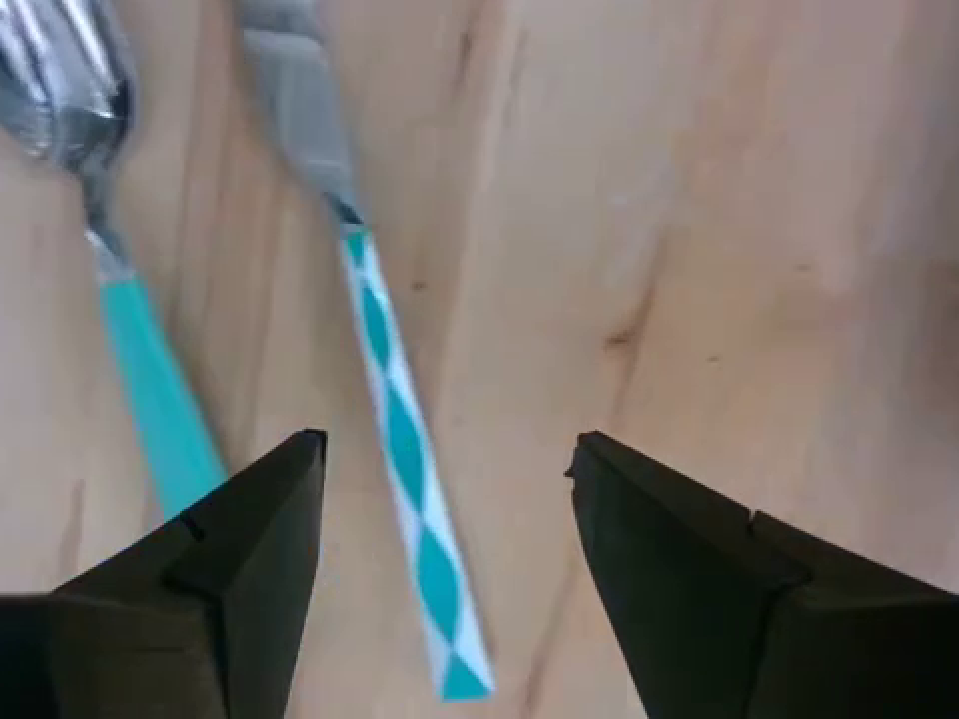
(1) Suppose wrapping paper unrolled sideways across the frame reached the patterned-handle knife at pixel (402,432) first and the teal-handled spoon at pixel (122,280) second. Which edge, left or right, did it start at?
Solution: Right
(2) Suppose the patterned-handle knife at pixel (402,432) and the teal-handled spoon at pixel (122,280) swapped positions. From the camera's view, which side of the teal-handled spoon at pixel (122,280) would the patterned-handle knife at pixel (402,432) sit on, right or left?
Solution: Left
